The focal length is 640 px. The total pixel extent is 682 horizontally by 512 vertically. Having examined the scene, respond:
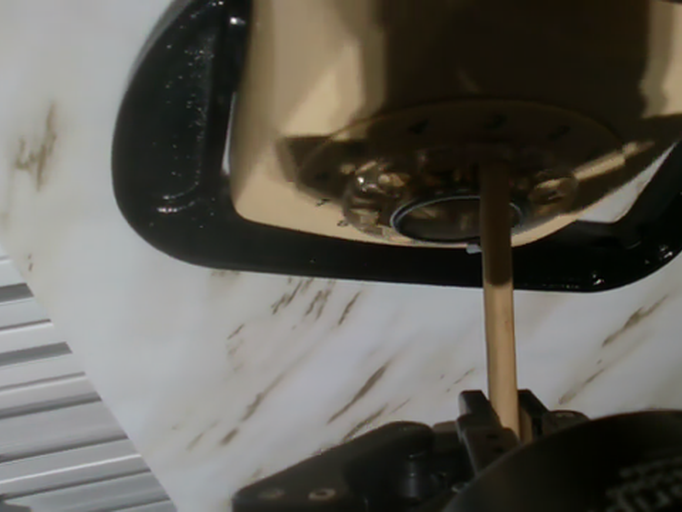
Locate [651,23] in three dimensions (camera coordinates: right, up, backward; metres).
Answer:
(0.078, 0.058, -0.157)

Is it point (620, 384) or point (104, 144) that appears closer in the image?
point (104, 144)

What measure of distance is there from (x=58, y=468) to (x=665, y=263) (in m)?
0.405

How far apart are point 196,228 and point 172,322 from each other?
8.0cm

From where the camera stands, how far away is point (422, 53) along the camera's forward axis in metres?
0.159

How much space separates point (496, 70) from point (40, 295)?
10.24 inches

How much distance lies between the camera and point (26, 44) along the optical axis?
0.794ft

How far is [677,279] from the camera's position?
1.286ft

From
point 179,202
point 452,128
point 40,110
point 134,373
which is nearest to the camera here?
point 452,128

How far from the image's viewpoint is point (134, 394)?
394mm

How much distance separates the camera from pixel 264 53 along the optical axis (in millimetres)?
208

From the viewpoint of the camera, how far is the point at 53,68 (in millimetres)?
249

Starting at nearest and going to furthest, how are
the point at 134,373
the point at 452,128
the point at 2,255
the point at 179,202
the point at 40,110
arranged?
the point at 452,128 → the point at 40,110 → the point at 179,202 → the point at 2,255 → the point at 134,373

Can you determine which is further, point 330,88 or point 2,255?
point 2,255

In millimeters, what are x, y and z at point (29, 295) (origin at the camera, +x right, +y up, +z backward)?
(-152, -19, -329)

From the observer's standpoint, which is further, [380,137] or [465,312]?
[465,312]

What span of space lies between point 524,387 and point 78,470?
310 mm

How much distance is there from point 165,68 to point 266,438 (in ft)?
0.936

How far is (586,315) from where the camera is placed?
40.4cm

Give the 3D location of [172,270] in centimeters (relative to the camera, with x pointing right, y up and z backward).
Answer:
(-8.4, -0.7, -32.9)

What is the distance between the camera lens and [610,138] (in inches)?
7.06

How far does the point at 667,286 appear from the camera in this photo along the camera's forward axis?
0.395m

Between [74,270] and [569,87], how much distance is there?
0.815 ft
